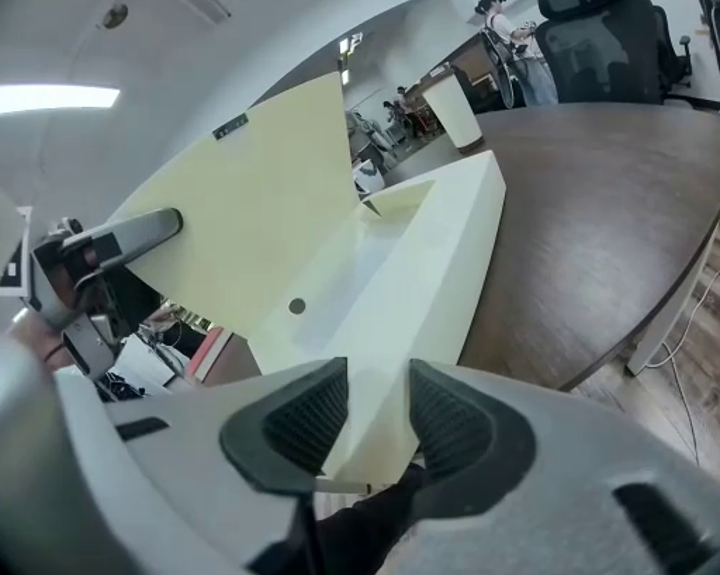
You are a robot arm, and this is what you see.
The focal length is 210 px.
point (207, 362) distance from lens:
519 mm
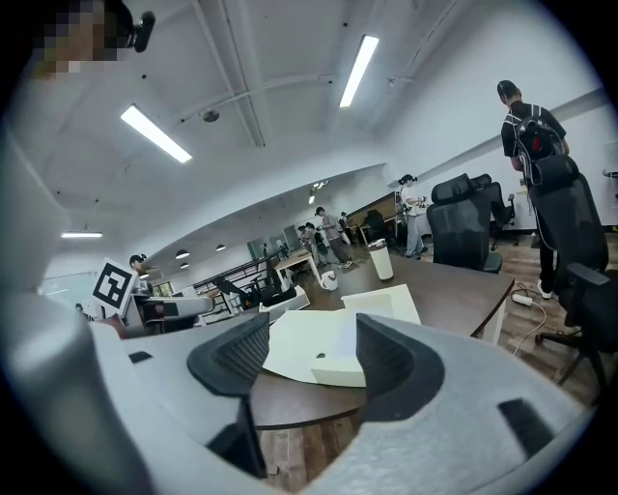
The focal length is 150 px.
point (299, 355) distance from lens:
370 mm
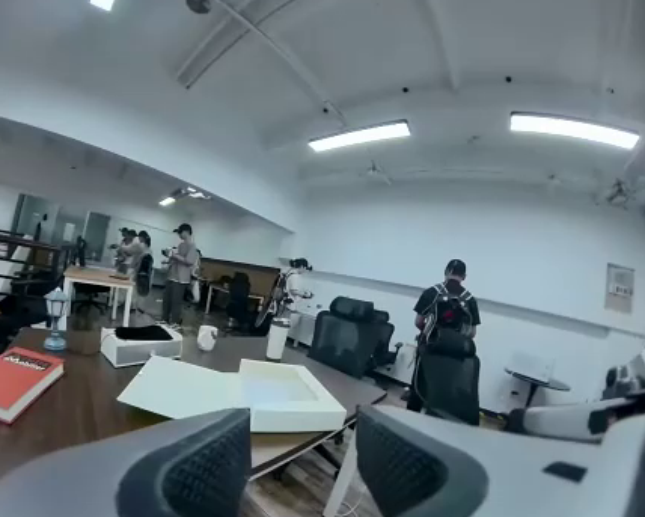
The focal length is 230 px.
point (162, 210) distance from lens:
5134 mm
